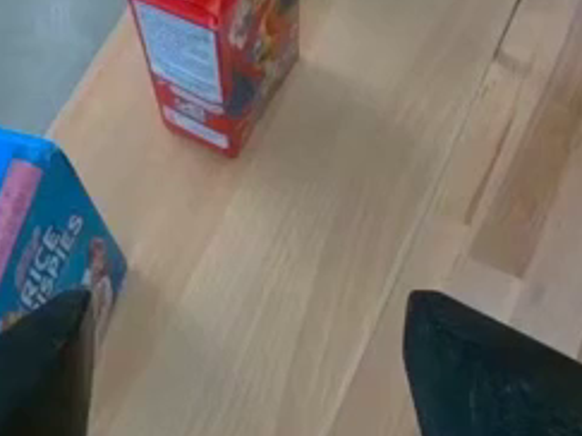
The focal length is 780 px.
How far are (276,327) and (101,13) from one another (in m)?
1.395

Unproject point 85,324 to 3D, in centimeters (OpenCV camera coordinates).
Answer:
(-2.6, 1.3, 9.6)

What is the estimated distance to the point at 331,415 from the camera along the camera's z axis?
1.151ft

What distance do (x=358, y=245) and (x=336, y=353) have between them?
53 millimetres

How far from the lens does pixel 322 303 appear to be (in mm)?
369

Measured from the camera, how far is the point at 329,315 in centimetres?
36.7

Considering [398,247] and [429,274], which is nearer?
[398,247]

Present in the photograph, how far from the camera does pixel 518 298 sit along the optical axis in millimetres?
524

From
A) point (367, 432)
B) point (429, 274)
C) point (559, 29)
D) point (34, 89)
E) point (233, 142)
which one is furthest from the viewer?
point (34, 89)

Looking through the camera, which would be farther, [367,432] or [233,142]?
[367,432]

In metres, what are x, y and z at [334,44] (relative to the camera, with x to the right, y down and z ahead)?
(0.022, -0.094, 0.422)

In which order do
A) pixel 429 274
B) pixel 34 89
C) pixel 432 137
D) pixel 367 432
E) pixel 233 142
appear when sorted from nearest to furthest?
1. pixel 233 142
2. pixel 432 137
3. pixel 367 432
4. pixel 429 274
5. pixel 34 89

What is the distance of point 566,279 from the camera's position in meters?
0.529

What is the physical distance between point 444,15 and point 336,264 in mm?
154

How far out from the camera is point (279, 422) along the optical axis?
0.349 metres

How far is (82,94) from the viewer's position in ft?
1.341

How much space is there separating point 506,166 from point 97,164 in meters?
0.297

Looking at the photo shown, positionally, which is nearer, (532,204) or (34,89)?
(532,204)

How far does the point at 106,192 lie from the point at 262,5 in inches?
5.00

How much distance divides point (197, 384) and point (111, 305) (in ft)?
0.180

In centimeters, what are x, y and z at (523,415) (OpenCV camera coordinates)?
(2.2, 1.9, 7.9)

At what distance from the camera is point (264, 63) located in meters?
0.368

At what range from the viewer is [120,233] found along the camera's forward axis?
0.380 meters
